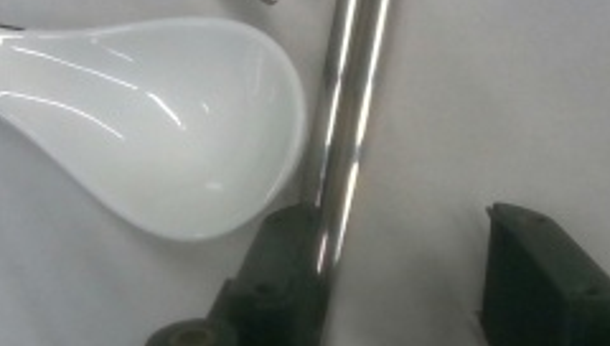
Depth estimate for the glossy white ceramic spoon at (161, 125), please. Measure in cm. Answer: 11.1 cm
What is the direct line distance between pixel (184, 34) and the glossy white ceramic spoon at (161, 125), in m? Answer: 0.018 m
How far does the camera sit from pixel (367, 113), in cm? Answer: 11.7 cm
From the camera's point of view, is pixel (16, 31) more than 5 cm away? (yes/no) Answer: Yes
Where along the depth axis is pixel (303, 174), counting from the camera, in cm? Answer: 11.8 cm
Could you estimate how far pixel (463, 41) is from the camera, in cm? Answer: 11.5 cm
